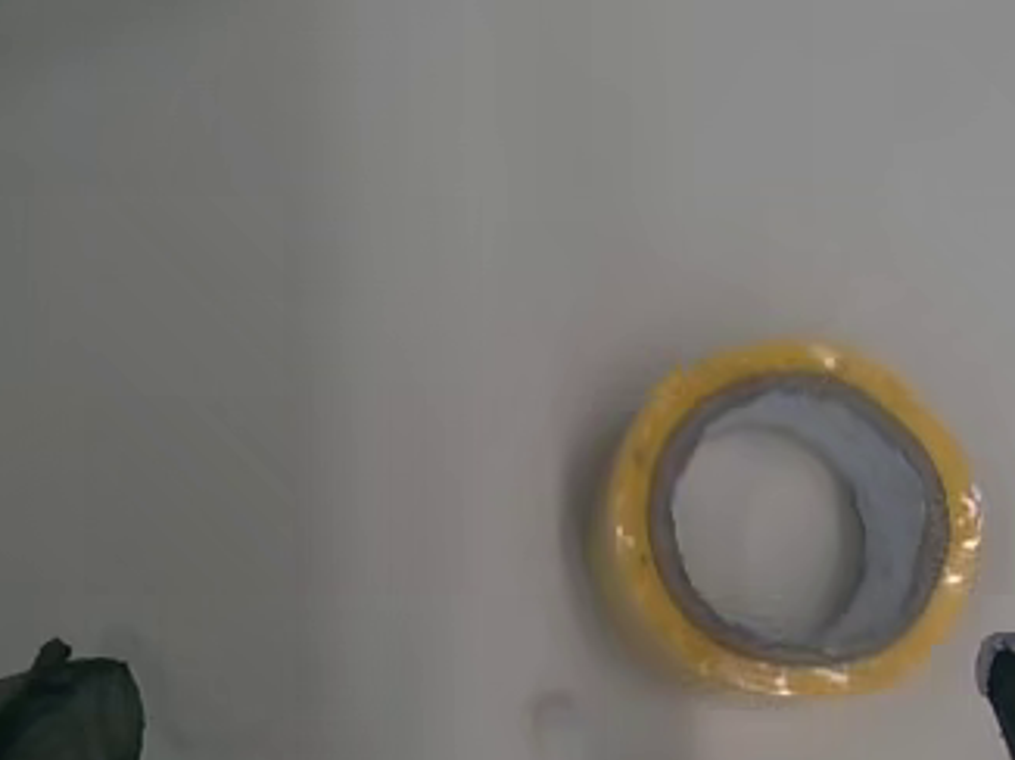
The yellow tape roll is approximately 1.8 inches in width.
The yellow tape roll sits 5.9 inches from the camera.
